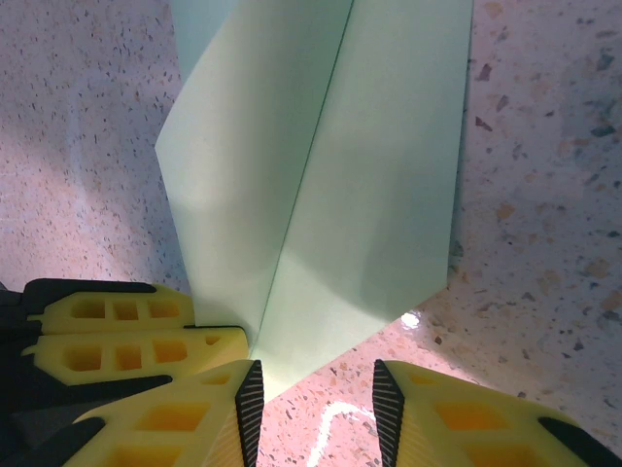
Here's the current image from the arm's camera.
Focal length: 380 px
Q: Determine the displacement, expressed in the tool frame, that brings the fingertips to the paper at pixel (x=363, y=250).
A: Right 1.3 cm, up 2.2 cm, forward 2.6 cm.
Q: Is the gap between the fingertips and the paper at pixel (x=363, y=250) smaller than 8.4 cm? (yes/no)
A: Yes.
